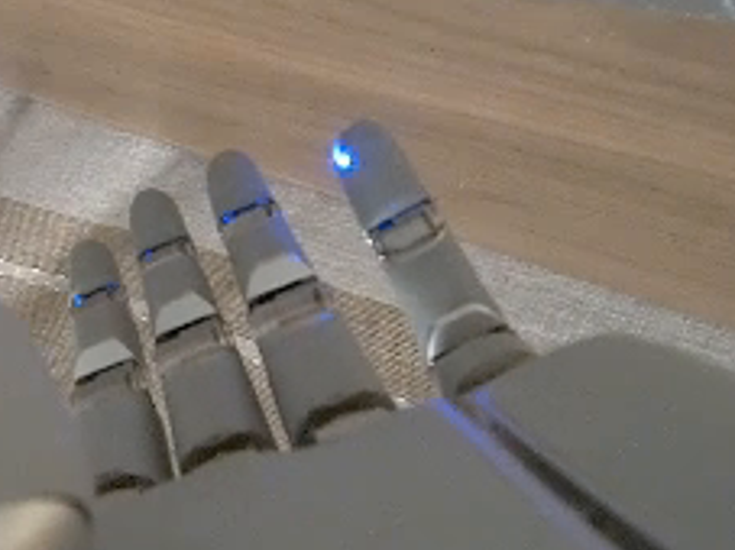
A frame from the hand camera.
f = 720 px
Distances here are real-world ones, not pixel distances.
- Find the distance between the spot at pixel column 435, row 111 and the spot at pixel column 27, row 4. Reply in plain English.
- Around 0.218 m, point to point.
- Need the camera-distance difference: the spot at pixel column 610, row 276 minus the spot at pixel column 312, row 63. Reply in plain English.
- My estimate is 0.117 m.
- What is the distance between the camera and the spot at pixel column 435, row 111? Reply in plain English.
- Estimated at 0.319 m.
